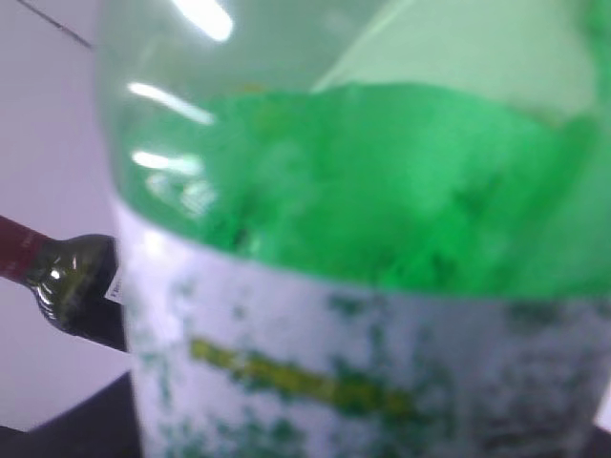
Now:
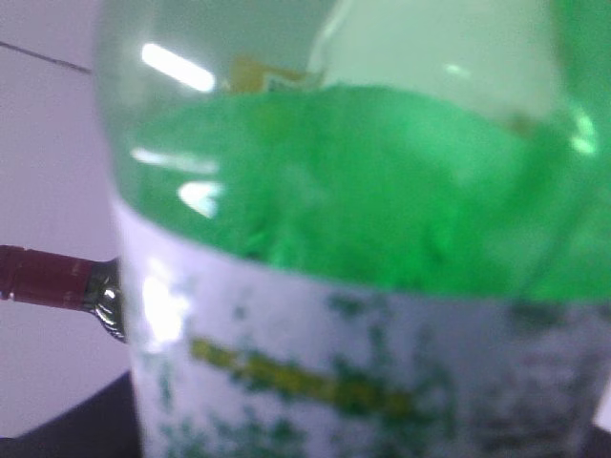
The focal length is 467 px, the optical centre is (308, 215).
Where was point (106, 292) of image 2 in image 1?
[52, 272]
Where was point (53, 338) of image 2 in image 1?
out of view
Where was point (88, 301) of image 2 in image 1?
[32, 276]
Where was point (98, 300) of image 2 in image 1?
[43, 278]
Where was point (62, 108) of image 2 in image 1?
[49, 73]
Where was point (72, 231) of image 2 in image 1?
[21, 196]
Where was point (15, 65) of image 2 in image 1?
[14, 19]
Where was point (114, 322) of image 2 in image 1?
[50, 303]
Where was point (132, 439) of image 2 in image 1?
on the gripper
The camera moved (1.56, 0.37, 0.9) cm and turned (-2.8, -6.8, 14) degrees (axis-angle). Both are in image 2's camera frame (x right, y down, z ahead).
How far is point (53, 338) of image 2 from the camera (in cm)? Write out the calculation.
Match in image 1: out of view, so can't triangulate
Depth by eye ≈ 47.1 cm
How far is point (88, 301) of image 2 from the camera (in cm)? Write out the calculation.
Match in image 1: (32, 276)
Lens distortion: small
With the camera's turn undone = (32, 276) rotated by (2.8, 6.8, -14) degrees = (122, 304)
Parallax in x = 122 - 88 = 34 px
Pixels from centre = 122 - 308 = -186 px
Depth = (focal length · move right - pixels from centre · move ahead) / parallax = (467 · 1.56 - (-186) · 0.9) / 34 = (728.52 - (-167.4)) / 34 = 895.92 / 34 = 26.4 cm
